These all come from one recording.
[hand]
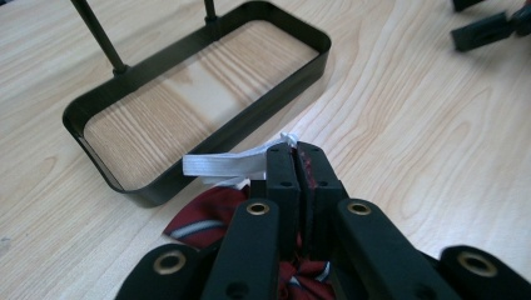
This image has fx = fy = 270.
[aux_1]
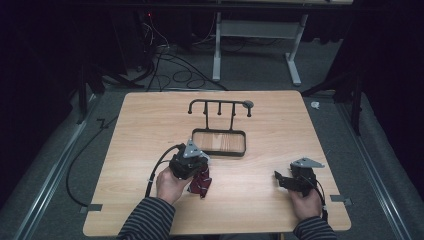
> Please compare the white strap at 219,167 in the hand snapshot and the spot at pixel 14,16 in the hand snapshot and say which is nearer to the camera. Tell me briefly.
The white strap at 219,167 in the hand snapshot is nearer the lens.
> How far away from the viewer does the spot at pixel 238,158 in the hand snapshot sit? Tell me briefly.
Its depth is about 15.6 cm.
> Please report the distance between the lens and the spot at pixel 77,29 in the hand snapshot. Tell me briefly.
Maybe 28.5 cm.
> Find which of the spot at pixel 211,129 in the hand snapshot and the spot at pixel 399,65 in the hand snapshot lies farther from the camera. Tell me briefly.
I'd go with the spot at pixel 399,65 in the hand snapshot.
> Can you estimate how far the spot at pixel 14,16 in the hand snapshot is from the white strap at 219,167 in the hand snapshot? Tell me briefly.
Somewhere around 32.4 cm.
